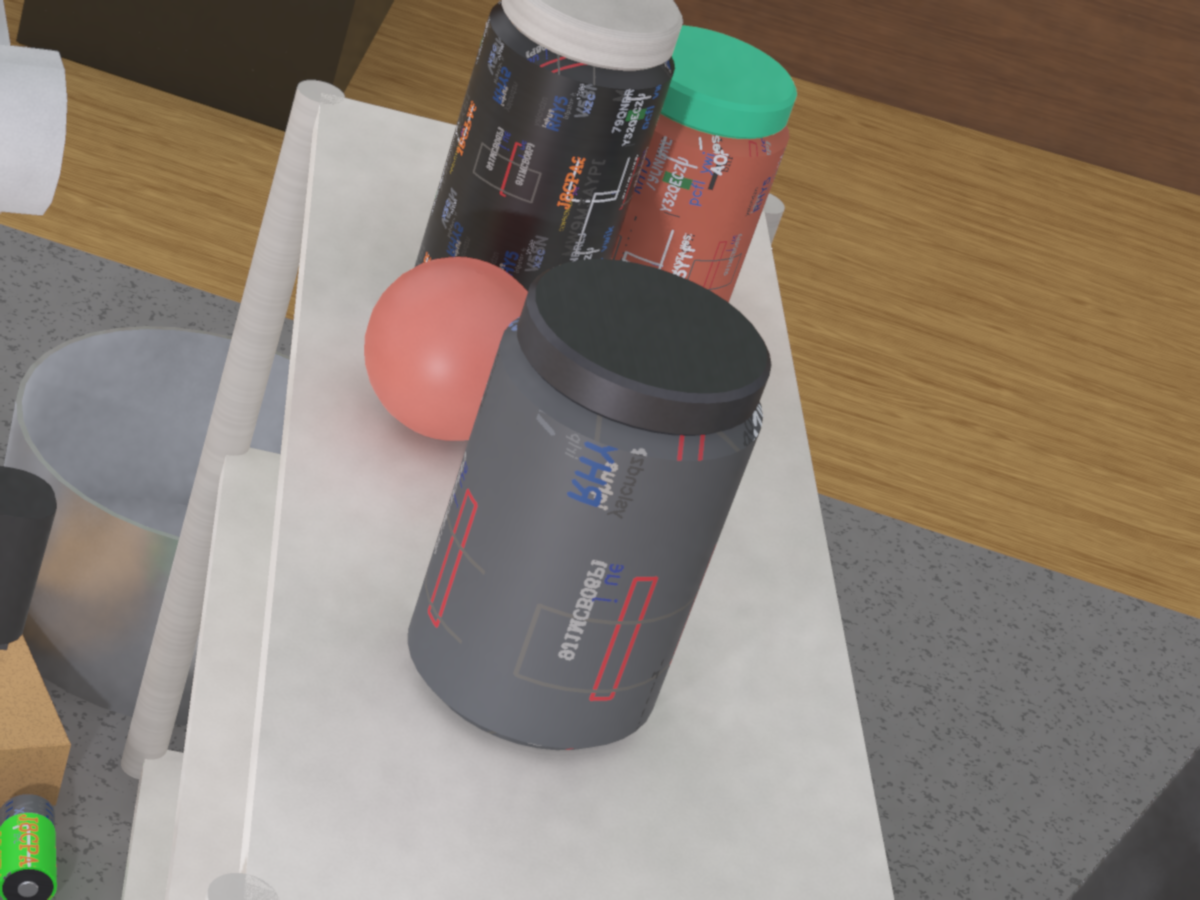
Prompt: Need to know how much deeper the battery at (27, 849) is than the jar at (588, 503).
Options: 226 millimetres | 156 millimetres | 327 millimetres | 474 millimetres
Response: 474 millimetres

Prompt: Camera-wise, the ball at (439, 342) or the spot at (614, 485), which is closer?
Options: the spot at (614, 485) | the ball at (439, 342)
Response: the spot at (614, 485)

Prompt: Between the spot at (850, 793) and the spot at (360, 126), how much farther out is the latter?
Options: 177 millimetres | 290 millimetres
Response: 290 millimetres

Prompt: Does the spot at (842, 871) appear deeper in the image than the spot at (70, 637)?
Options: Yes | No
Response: No

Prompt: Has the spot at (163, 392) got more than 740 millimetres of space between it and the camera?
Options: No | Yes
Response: Yes

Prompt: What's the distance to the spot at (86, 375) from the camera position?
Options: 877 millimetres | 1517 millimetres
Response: 1517 millimetres

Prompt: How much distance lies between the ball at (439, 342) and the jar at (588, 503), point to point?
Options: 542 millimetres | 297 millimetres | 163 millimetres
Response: 163 millimetres

